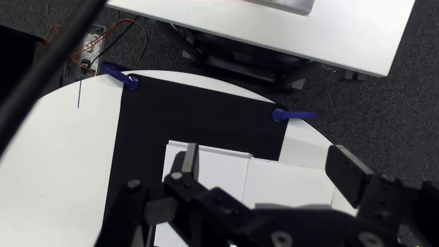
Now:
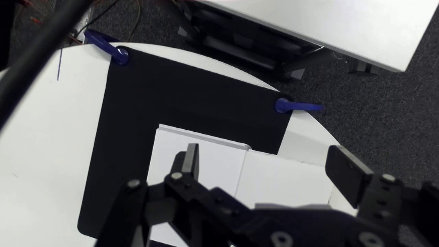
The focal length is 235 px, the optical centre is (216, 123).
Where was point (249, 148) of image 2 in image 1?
[251, 156]
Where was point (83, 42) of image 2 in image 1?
[96, 72]
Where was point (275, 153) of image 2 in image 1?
[277, 159]
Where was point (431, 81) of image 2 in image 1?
[432, 81]
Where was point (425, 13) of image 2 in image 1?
[399, 23]
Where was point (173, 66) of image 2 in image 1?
[177, 88]
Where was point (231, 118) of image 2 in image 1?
[233, 130]
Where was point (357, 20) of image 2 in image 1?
[338, 34]
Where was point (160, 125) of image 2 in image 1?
[170, 141]
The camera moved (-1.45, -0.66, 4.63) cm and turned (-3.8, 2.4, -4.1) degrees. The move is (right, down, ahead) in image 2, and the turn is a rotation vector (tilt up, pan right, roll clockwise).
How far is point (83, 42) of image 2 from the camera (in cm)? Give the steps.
Same point in image 1: (96, 72)
Lens distortion: small
Corrected for the turn = (96, 72) rotated by (3.8, -2.4, 4.1) degrees = (86, 45)
Disparity in x = 86 - 83 = 3 px, too small to triangulate
Estimated depth ≈ 116.1 cm
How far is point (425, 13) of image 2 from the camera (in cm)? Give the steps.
Same point in image 1: (399, 23)
Lens distortion: small
Corrected for the turn = (399, 23) rotated by (3.8, -2.4, 4.1) degrees = (396, 21)
Disparity in x = 396 - 425 = -29 px
Pixels from centre = 396 - 216 = 180 px
Depth = (focal length * move right - pixels from centre * move ahead) / disparity = (235 * (-1.45) - 180 * 4.63) / (-29) = (-340.75 - 833.4) / (-29) = -1174.15 / (-29) = 40.5 cm
